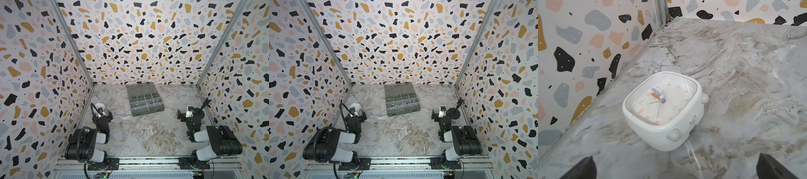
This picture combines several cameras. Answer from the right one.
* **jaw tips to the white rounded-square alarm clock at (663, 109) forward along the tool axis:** 10.5 cm
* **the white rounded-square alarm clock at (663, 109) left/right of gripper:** Left
